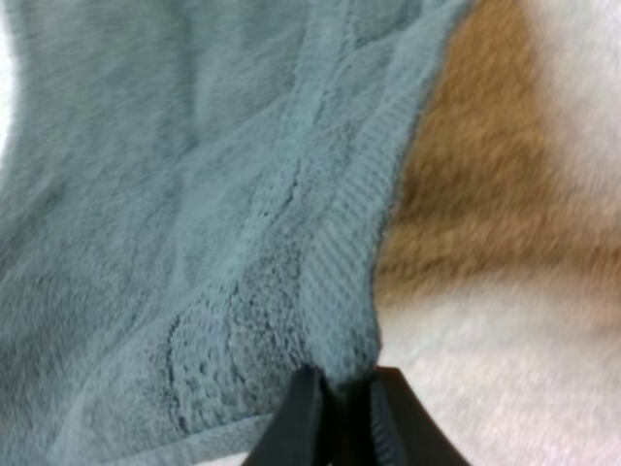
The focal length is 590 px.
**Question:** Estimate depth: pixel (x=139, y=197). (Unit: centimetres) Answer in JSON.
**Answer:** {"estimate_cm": 29.6}

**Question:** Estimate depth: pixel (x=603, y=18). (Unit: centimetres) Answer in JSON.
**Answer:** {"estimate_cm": 21.3}

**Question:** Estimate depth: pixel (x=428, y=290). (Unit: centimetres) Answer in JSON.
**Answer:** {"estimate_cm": 25.4}

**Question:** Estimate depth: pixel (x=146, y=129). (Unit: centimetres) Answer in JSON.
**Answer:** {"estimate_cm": 30.3}

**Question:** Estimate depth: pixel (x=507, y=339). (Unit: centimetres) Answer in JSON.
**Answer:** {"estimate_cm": 24.0}

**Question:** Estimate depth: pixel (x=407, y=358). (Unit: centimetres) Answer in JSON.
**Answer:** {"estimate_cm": 26.3}

